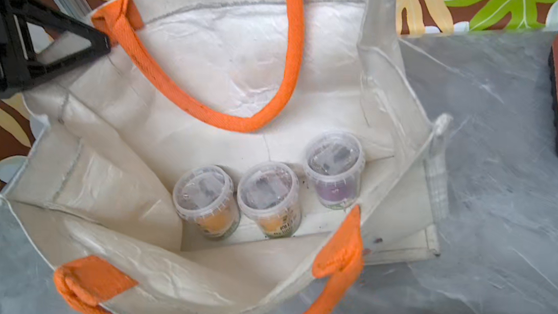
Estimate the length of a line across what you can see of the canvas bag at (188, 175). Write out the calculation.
True size ~ 25.4 cm
Edges: (26, 233), (414, 95)
Apparent size = sqrt((414 - 26)**2 + (233 - 95)**2) = 412 px
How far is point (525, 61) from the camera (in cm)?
49.1
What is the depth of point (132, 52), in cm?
30.8
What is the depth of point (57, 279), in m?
0.21
